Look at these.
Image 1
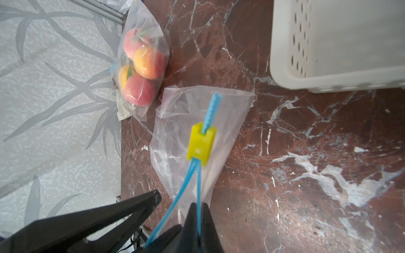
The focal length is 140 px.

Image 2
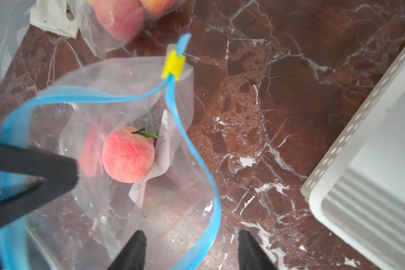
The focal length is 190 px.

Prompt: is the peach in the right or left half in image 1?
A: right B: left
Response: B

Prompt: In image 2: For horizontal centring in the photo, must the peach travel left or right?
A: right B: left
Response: A

